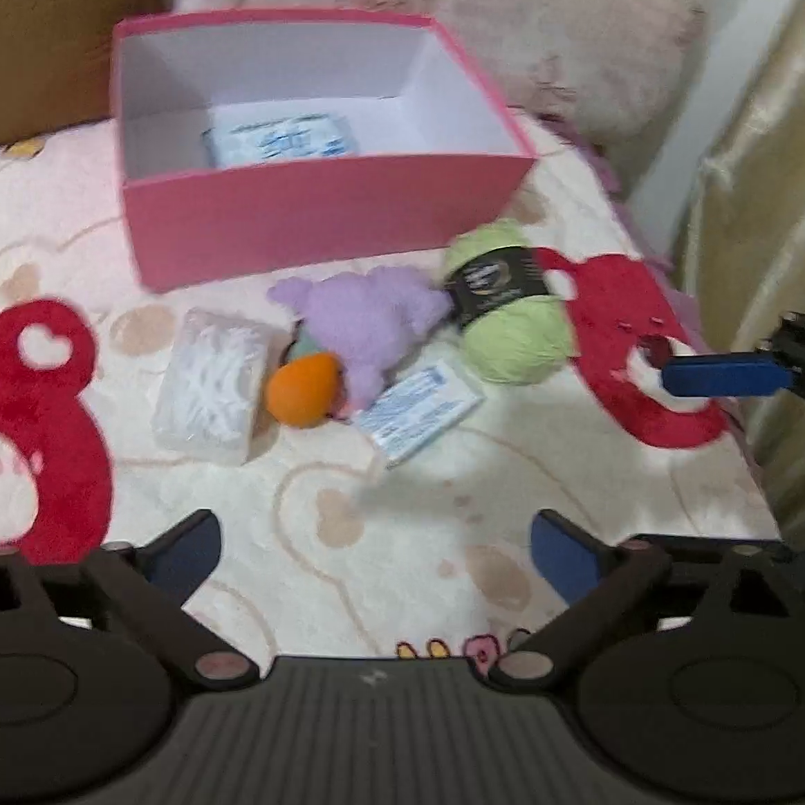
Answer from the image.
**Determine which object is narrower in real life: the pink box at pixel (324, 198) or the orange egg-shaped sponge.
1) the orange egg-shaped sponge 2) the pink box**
1

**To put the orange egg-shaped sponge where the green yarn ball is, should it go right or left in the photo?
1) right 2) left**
1

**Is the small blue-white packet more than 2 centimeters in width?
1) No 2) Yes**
2

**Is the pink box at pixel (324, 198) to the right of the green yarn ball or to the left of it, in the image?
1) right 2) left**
2

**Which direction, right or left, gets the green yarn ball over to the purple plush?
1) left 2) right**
1

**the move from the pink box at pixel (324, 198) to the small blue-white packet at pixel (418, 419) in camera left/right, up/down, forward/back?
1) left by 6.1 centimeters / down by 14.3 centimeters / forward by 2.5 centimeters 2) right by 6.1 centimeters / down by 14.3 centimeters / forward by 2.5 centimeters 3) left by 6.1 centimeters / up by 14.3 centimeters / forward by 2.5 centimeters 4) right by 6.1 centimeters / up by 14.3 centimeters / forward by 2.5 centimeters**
2

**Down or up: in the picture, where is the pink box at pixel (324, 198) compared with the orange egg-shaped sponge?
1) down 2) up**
2

